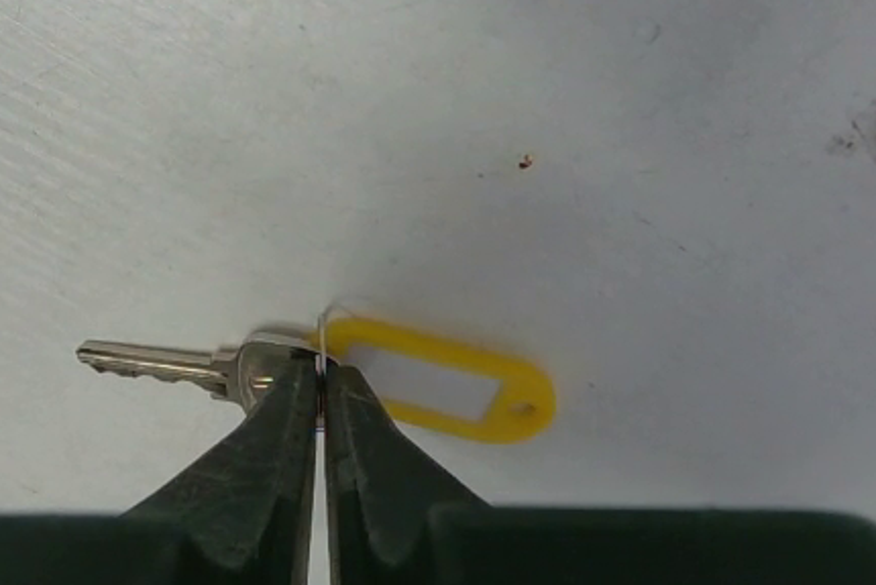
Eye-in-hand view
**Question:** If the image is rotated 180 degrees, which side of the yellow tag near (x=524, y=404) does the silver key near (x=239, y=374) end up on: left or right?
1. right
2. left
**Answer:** 1. right

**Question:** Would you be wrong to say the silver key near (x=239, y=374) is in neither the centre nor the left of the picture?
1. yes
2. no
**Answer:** 1. yes

